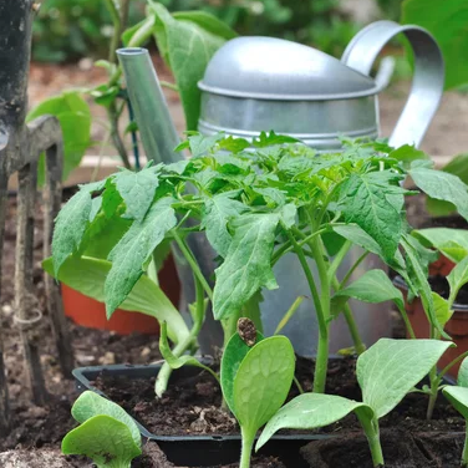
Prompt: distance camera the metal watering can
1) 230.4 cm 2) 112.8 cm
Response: 2)

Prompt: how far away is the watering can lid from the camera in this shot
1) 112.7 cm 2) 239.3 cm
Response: 1)

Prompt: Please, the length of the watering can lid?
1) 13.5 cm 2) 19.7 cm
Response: 1)

